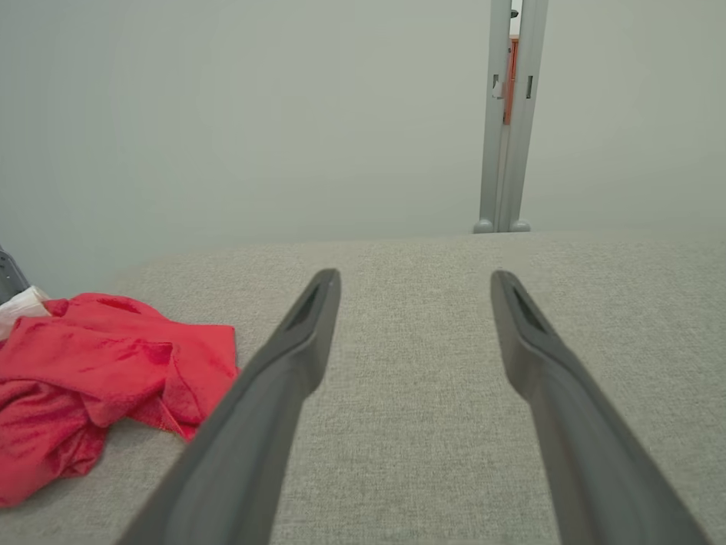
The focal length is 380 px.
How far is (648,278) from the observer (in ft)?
0.98

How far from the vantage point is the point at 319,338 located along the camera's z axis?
0.08 m

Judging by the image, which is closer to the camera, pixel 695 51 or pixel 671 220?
pixel 695 51

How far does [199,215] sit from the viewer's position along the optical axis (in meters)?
0.76

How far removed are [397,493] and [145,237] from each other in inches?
30.54

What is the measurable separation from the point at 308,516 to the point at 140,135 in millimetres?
707

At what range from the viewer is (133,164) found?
709 millimetres

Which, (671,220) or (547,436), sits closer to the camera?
(547,436)

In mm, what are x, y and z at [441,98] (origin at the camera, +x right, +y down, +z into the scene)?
(131, -292, 606)

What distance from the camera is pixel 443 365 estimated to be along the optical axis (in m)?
0.25

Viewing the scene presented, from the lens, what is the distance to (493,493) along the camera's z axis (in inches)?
6.98

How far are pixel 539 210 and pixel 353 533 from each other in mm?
664

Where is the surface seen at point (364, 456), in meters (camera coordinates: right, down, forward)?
(0.001, 0.099, 0.203)

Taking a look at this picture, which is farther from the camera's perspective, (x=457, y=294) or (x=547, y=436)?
(x=457, y=294)

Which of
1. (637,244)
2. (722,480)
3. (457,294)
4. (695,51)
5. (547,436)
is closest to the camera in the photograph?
(547,436)

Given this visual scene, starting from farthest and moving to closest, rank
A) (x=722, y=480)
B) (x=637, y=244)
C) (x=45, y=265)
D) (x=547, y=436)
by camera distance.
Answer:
(x=45, y=265) → (x=637, y=244) → (x=722, y=480) → (x=547, y=436)

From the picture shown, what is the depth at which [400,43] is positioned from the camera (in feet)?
1.87

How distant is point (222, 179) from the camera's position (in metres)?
0.71

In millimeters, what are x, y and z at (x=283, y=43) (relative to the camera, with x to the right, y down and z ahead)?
(-123, -359, 584)

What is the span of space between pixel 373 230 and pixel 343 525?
0.60 m

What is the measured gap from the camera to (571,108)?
582 mm

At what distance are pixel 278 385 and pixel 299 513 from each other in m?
0.15

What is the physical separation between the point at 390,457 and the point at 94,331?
19.9 centimetres
